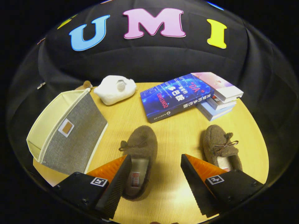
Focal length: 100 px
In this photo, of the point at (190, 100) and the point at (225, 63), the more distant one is the point at (225, 63).
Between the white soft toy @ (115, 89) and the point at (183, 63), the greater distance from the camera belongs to the point at (183, 63).
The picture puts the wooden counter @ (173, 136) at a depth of 31.1 centimetres.
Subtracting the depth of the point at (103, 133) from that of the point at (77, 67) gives 22.0 centimetres.
